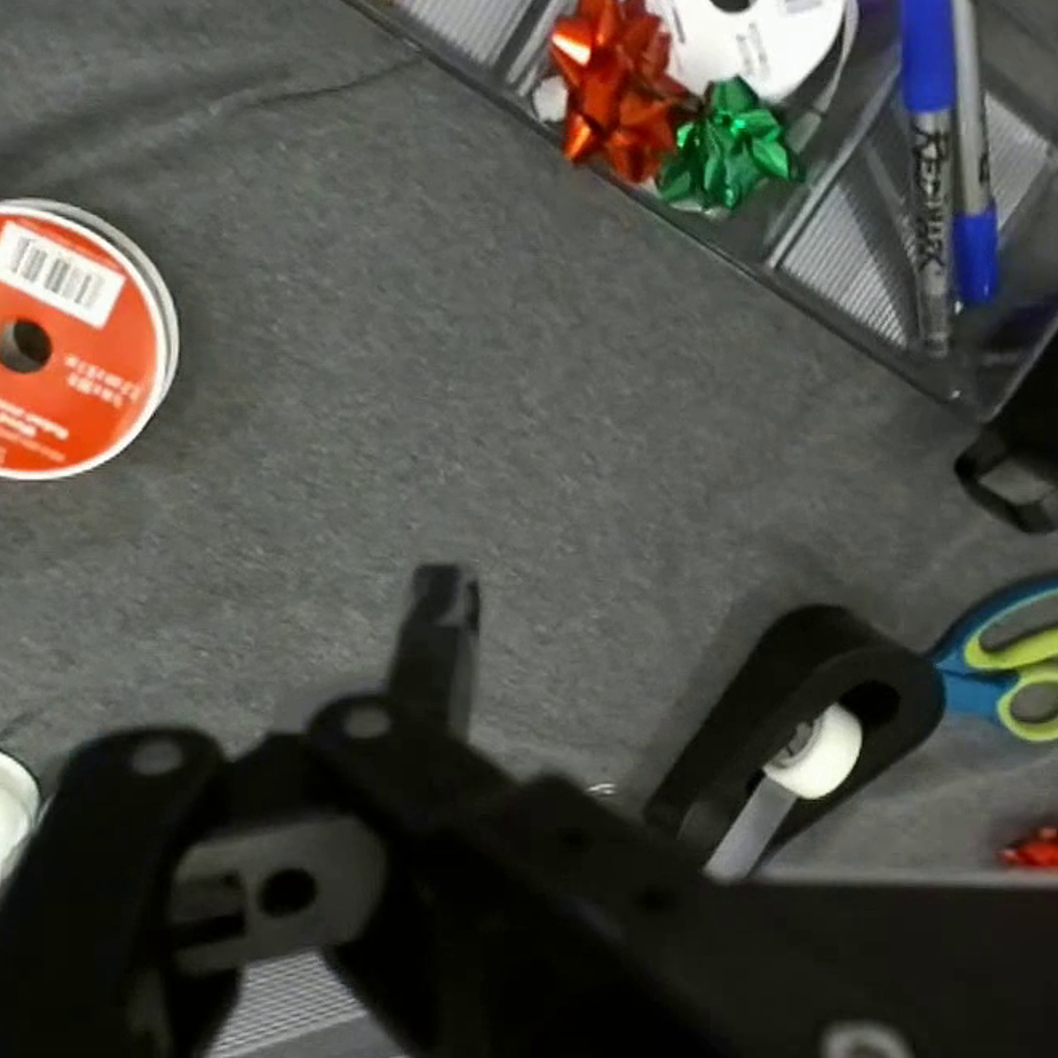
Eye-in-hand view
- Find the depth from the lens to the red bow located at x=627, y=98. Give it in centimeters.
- roughly 40.5 centimeters
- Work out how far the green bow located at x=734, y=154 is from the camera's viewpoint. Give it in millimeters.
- roughly 418 millimeters
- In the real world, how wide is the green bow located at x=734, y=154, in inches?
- roughly 1.9 inches
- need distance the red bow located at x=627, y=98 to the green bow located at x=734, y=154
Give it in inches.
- roughly 1.7 inches
